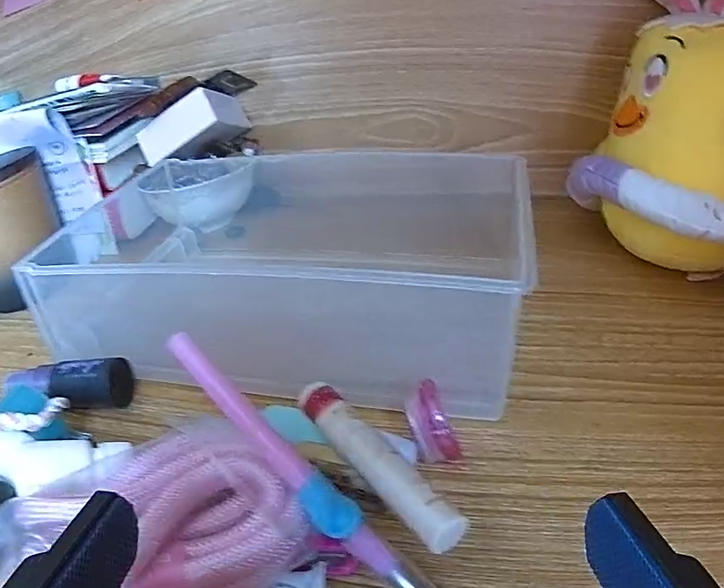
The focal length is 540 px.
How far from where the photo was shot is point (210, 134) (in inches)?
16.20

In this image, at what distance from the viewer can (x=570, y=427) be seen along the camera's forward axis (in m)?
0.221

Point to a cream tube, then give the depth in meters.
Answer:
[387, 469], 0.170 meters

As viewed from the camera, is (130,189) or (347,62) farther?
(347,62)

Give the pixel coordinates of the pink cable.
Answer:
[196, 530]

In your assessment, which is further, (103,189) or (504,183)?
(103,189)

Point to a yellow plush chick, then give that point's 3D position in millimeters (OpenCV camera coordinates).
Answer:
[692,147], at (183, -87, 253)

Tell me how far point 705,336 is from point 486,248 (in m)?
0.151

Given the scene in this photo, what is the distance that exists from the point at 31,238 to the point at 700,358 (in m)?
0.449

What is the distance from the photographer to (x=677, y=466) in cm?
19.2

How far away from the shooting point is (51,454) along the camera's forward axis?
0.180m

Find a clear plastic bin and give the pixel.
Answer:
[283,295]

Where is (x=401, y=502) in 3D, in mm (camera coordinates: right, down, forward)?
(13, 65, 160)

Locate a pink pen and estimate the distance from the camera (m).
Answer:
(283, 469), 0.176 m

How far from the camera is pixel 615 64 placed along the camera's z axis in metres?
0.371

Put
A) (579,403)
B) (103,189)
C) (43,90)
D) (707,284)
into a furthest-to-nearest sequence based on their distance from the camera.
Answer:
(43,90) > (103,189) > (707,284) > (579,403)

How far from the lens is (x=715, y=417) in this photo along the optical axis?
213mm

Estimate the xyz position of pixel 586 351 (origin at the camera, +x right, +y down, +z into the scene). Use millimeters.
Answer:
(118, 28, 265)

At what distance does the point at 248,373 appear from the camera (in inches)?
9.83

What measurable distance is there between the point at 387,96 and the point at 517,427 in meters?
0.305

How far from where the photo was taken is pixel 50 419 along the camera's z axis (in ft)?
0.658

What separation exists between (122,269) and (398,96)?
285 millimetres
